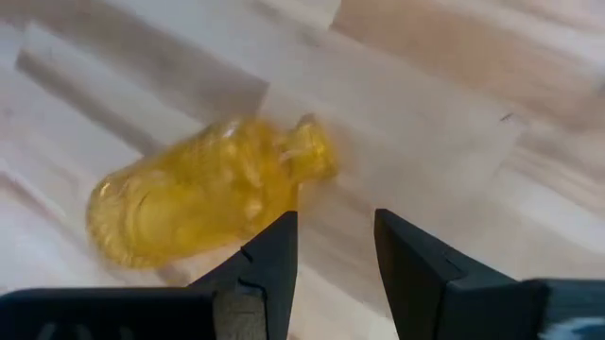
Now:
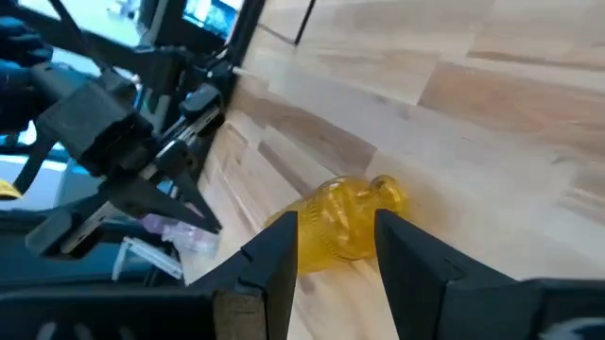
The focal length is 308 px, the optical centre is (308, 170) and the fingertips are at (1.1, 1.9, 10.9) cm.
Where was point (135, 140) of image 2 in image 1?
out of view
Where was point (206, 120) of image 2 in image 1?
out of view
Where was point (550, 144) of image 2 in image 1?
[498, 99]
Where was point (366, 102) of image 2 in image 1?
[244, 12]
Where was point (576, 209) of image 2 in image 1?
[521, 171]
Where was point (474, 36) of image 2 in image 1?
out of view
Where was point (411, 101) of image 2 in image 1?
[320, 22]
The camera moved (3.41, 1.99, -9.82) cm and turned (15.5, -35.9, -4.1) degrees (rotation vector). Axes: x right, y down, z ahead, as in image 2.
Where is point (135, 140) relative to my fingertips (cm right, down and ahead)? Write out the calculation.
In image 1: out of view, so can't triangulate
Depth: about 24.7 cm
Right of the camera: about -14.0 cm
Down from the camera: about -2.5 cm
Offset = (right, down, depth) - fingertips = (-14.0, -2.5, 24.7) - (1.1, 1.9, 10.9) = (-15.1, -4.4, 13.8) cm
Is that point where the fingertips would close? no
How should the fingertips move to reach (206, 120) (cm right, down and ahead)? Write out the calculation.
In image 1: out of view, so can't triangulate
Depth: about 29.2 cm
Right of the camera = (x - centre x) * depth / focal length = (206 - 308) * 29.2 / 308 = -9.7 cm
Down from the camera = (y - centre y) * depth / focal length = (120 - 170) * 29.2 / 308 = -4.7 cm
Offset = (right, down, depth) - fingertips = (-9.7, -4.7, 29.2) - (1.1, 1.9, 10.9) = (-10.8, -6.6, 18.3) cm
Is that point where the fingertips would close? no
